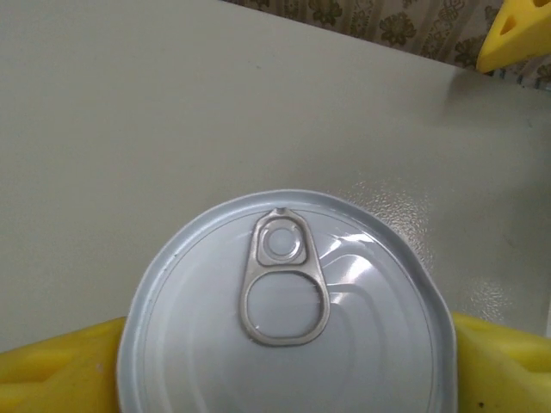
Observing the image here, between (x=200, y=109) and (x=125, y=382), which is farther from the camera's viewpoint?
(x=200, y=109)

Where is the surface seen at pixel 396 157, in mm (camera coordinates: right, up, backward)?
(56, 24, -158)

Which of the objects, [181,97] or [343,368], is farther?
[181,97]

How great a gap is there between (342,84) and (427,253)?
94mm

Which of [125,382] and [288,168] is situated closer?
[125,382]

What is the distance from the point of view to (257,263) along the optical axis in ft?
0.264

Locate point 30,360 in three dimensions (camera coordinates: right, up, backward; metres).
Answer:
(-0.052, -0.032, -0.070)

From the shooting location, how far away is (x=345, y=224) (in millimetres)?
85

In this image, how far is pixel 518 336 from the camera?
7.3 cm

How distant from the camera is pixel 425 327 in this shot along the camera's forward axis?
0.076m

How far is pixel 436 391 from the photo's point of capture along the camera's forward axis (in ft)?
0.240

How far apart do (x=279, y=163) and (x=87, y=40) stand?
0.452ft

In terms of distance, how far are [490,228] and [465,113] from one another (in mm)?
59

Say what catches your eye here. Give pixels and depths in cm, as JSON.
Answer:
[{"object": "round pull-tab lid", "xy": [284, 318], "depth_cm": 7.7}]

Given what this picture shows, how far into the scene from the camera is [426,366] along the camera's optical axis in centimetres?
7.3

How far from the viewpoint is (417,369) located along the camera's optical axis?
7.3 centimetres

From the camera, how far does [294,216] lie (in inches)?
3.31

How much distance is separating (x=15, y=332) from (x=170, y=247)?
0.108 metres
